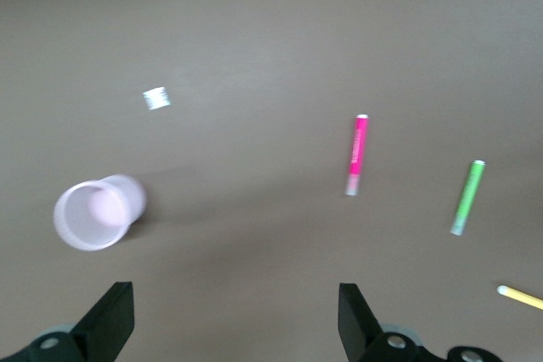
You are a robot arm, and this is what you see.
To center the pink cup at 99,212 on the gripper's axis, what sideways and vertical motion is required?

Left by 233 mm, then down by 50 mm

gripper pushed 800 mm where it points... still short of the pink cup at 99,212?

Nope

